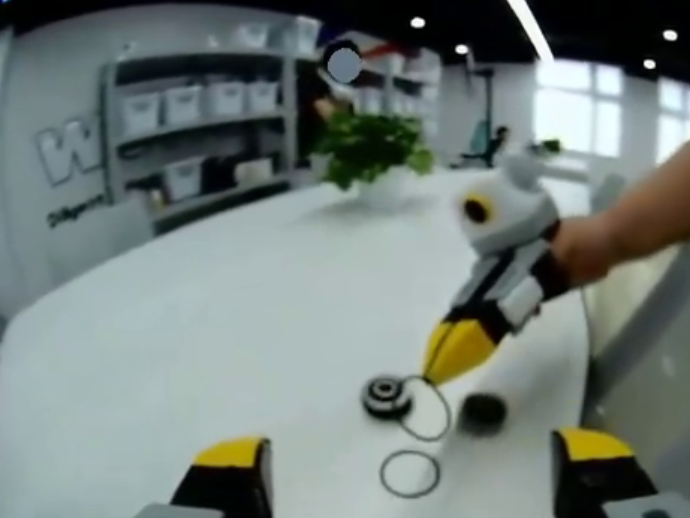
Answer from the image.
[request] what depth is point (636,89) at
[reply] ~266.9cm.
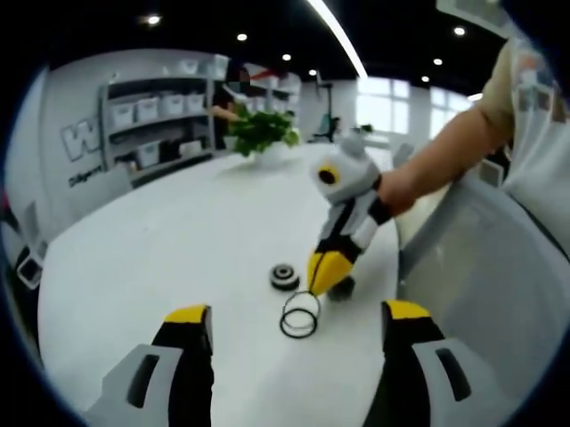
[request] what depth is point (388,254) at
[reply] ~31.0cm.
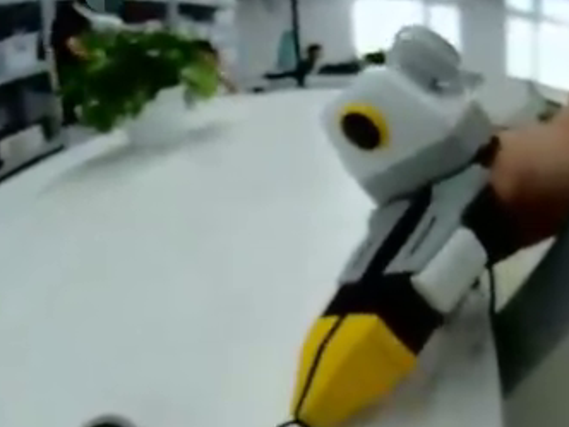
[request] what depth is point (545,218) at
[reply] ~16.8cm.
